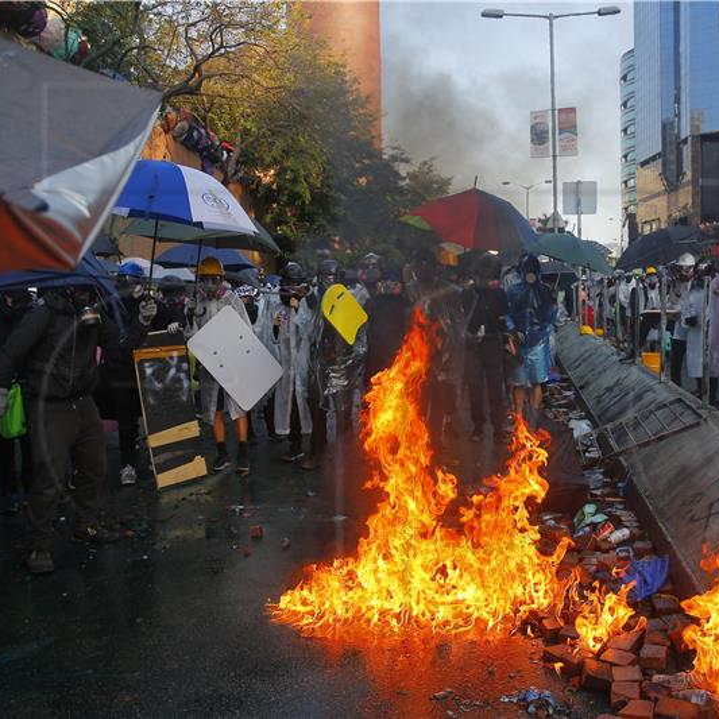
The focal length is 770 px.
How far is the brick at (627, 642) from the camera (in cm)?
396.1
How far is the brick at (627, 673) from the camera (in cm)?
366.1
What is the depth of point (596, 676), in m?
3.668
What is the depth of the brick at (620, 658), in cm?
380.5
